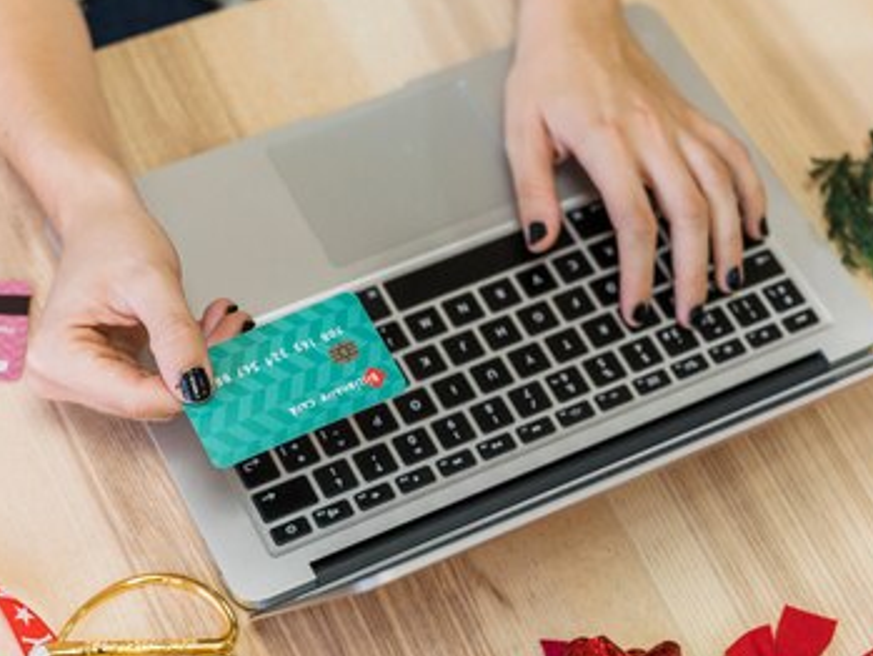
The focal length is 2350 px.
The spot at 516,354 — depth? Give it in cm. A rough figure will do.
108 cm

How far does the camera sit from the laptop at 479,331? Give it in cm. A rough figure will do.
108 cm

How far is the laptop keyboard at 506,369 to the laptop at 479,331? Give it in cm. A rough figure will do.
2 cm

